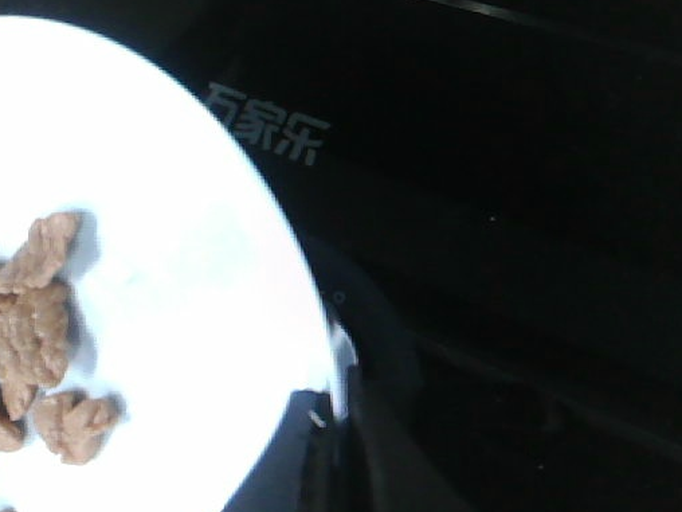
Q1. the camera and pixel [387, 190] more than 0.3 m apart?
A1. no

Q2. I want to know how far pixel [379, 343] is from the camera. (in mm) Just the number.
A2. 186

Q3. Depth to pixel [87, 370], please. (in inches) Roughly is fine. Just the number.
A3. 6

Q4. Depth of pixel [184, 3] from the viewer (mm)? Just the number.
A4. 231

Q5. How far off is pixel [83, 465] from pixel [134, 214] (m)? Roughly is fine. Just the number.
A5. 0.06

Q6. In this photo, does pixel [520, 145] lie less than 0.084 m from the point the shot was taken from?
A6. no

